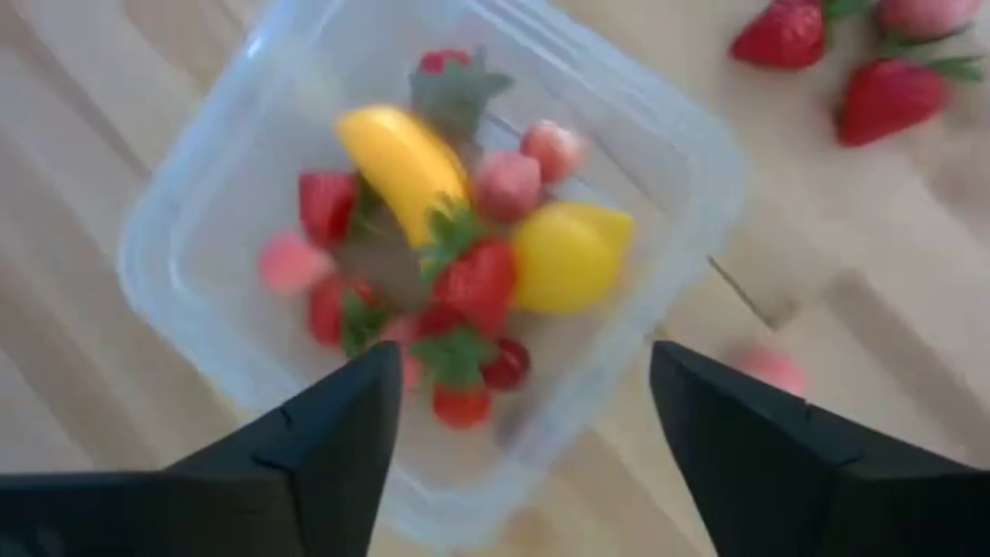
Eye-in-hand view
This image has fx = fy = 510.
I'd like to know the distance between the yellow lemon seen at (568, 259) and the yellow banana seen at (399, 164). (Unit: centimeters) 7.8 cm
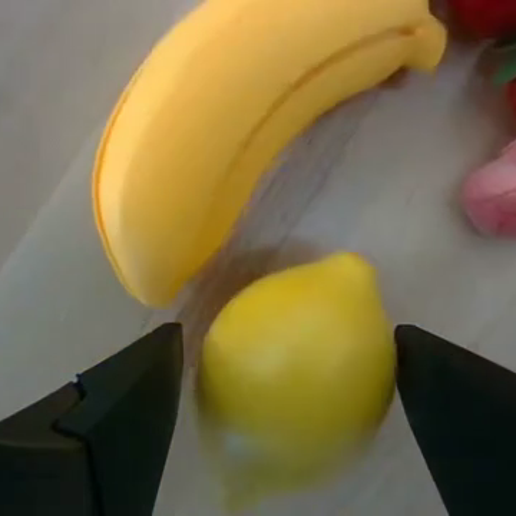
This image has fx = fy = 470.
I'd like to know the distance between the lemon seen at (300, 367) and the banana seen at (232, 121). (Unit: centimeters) 5.1 cm
